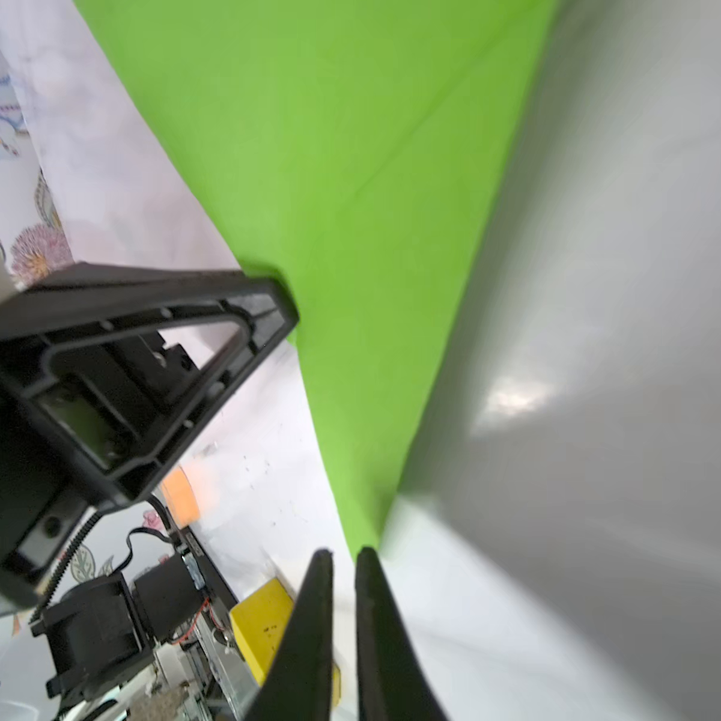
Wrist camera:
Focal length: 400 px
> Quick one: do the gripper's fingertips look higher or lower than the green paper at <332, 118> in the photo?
Lower
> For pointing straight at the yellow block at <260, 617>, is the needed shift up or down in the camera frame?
Down
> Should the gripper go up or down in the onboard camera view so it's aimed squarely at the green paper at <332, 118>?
Up
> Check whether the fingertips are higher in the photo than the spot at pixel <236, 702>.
Yes
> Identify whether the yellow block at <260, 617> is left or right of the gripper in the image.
Left
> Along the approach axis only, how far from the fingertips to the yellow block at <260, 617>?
6.9 cm
